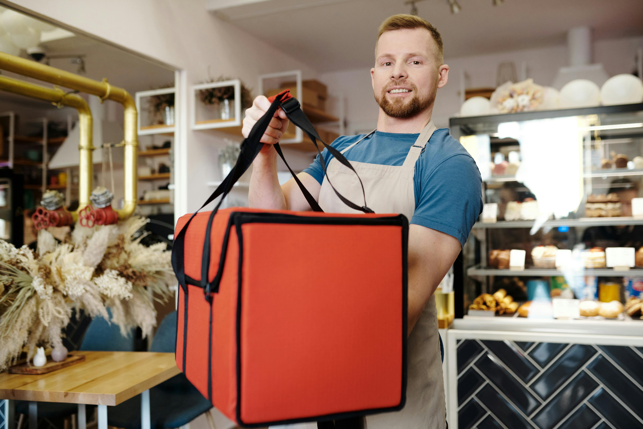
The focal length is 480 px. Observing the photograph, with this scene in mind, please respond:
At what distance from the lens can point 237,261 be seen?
53cm

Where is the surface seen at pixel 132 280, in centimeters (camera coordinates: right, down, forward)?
(-80, 28, 203)

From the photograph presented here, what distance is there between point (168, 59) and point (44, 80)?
1.14 metres

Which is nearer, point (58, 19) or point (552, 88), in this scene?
point (58, 19)

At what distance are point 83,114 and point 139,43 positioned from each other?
753 mm

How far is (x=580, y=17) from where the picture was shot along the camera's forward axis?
3875 mm

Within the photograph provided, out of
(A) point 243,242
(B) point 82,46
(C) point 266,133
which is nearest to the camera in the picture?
(A) point 243,242

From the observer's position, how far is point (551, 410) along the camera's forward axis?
2465 millimetres

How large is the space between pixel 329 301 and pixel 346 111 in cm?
487

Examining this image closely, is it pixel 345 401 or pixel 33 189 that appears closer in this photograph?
pixel 345 401

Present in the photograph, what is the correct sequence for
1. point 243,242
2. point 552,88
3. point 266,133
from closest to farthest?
point 243,242 < point 266,133 < point 552,88

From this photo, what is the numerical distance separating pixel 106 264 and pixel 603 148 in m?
2.59

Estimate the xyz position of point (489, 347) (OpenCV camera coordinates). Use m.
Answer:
(0.91, 0.72, 2.61)

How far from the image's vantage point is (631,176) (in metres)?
2.62

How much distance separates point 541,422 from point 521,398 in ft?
0.48

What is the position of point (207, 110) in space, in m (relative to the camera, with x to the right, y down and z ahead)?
(-0.83, -0.76, 3.50)

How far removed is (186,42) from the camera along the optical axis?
10.7ft

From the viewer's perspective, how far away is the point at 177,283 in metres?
2.95

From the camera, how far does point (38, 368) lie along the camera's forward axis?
75.6 inches

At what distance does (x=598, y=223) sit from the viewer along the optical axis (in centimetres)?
256

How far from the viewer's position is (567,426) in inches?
96.0

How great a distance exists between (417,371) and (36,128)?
230cm
